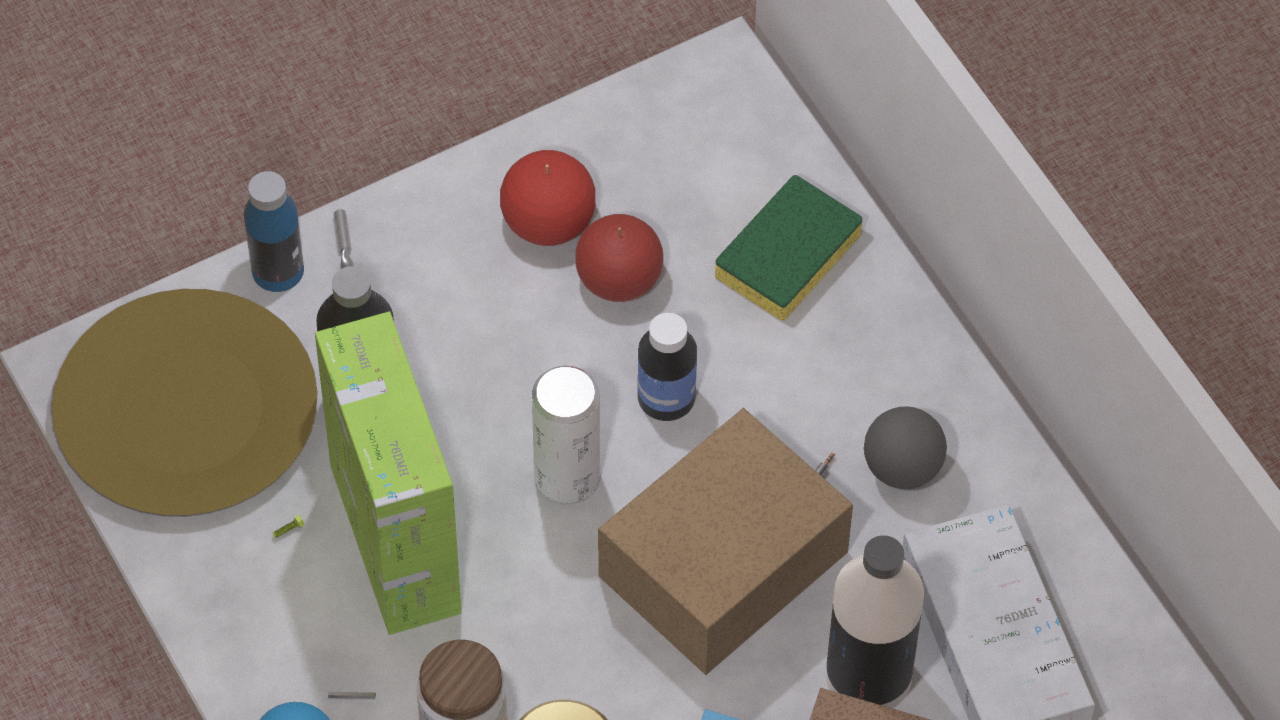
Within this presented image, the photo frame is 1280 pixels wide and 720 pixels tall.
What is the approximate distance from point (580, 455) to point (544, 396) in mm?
67

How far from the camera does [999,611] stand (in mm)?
3080

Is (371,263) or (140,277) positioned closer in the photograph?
(371,263)

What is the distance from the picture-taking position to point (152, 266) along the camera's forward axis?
14.359 feet

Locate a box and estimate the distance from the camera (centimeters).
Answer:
[389, 472], 294.6 centimeters

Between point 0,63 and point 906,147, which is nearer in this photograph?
point 906,147

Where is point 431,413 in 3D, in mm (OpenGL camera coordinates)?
(-170, -44, -3213)

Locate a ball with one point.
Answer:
(905, 447)

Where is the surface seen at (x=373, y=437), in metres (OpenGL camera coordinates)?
(-0.201, -0.058, -2.961)

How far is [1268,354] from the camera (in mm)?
4327

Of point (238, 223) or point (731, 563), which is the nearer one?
point (731, 563)

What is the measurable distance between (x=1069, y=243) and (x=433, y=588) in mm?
562

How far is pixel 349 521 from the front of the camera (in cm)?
315.8

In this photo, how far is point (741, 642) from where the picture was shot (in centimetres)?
310.0

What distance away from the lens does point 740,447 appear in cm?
310.6

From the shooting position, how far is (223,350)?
323.9 centimetres

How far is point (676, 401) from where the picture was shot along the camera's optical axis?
3.187 m

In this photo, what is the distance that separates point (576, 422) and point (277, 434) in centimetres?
27.7

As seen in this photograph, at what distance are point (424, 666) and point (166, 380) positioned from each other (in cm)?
41.4
